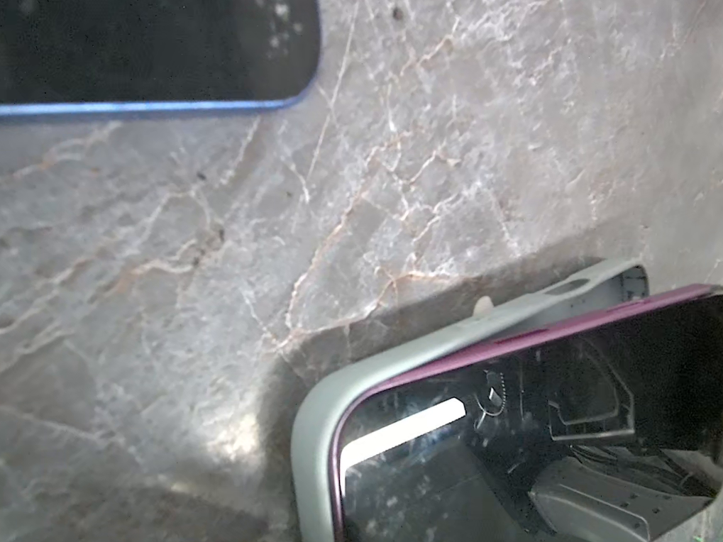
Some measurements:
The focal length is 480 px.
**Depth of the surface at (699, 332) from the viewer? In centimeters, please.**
Roughly 15.1 centimeters

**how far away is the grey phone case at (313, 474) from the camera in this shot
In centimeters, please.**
Roughly 8.7 centimeters

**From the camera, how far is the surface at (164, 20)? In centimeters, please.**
Roughly 7.1 centimeters

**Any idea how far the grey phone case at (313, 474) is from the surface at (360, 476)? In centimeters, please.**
Roughly 1.0 centimeters

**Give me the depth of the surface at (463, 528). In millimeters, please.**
Roughly 106 millimeters

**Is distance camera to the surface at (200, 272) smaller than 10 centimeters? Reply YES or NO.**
YES

